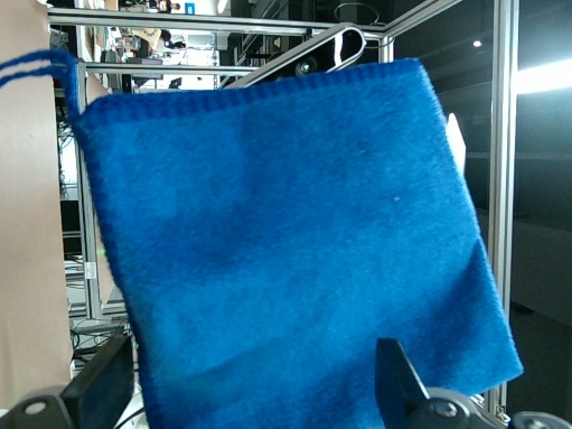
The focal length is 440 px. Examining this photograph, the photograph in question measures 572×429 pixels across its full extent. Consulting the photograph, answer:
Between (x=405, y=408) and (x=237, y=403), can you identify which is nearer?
(x=405, y=408)

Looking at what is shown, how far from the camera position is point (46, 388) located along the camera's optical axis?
1.148 meters

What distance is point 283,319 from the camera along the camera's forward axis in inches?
6.30

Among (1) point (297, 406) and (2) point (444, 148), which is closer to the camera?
(1) point (297, 406)

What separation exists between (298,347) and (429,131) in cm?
10.4

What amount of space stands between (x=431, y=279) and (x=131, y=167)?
12.5cm

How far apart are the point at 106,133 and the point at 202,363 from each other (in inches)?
3.37

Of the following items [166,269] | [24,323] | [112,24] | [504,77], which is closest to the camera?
[166,269]

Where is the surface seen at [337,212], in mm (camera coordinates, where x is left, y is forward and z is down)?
(-20, 170, -1)

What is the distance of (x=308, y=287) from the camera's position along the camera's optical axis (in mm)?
164

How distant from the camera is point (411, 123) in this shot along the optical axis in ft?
0.599

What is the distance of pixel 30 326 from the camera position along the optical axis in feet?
3.431

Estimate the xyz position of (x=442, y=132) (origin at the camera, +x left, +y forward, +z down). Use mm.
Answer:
(-68, 187, -35)

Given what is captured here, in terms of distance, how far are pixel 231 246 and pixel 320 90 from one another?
0.241ft

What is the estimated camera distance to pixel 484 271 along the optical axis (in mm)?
182

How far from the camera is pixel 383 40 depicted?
4.187 ft

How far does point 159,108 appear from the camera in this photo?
0.157 meters

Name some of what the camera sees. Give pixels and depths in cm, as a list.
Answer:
- towel [290,266]: 16.2 cm
